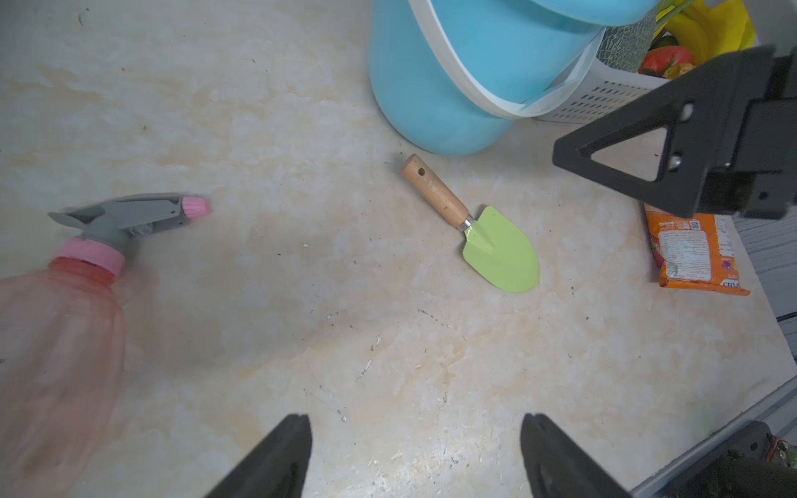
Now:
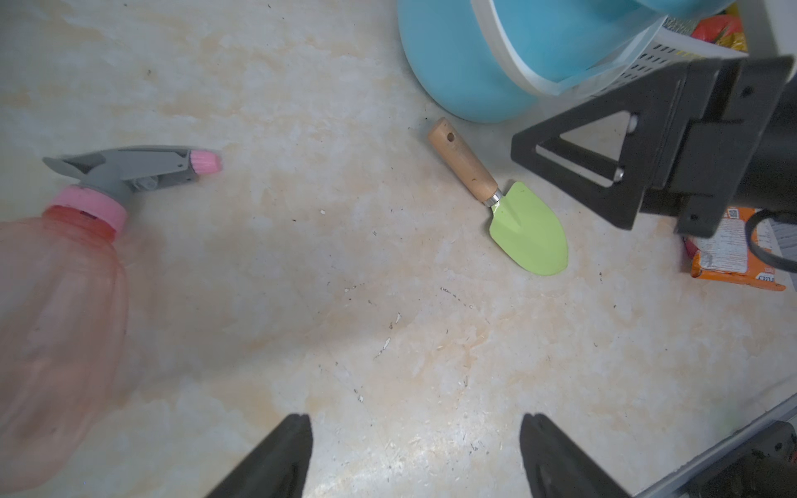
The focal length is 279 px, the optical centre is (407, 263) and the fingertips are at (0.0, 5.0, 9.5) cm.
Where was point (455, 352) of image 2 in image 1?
[434, 370]
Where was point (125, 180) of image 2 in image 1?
[123, 229]
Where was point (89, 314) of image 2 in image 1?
[90, 354]
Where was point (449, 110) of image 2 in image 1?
[419, 145]
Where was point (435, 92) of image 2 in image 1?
[405, 130]
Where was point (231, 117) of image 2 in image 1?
[220, 163]
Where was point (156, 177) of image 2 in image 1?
[151, 224]
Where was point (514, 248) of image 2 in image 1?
[487, 268]
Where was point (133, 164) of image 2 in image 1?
[130, 214]
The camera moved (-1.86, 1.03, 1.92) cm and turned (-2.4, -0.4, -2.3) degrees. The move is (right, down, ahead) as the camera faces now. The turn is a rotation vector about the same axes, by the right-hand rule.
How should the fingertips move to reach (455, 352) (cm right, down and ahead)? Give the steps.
Same point in image 1: (434, 370)
Lens distortion: small
Without the rotation = (434, 370) rotated by (2.4, 0.4, 2.3) degrees = (432, 358)
Shift in x = 432 - 455 = -23 px
Pixels from centre = 432 - 407 = 25 px
Depth = (focal length * move right - pixels from centre * move ahead) / shift = (279 * (-1.86) - 25 * 1.92) / (-23) = (-518.94 - 48) / (-23) = -566.94 / (-23) = 24.6 cm
Right of the camera ≈ 4.3 cm
Down from the camera ≈ 7.4 cm
From the fingertips = (right, down, depth) - fingertips = (4.3, 7.4, 24.6) - (0.0, 5.0, 9.5) = (4.3, 2.4, 15.1) cm
Between the fingers? no
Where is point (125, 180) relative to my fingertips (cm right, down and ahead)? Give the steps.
Same point in image 1: (123, 229)
Lens distortion: small, but non-square pixels can throw off triangulation
Depth by eye ≈ 17.6 cm
Right of the camera ≈ -17.8 cm
Down from the camera ≈ -4.9 cm
From the fingertips = (right, down, depth) - fingertips = (-17.8, -4.9, 17.6) - (0.0, 5.0, 9.5) = (-17.8, -9.9, 8.1) cm
Between the fingers? no
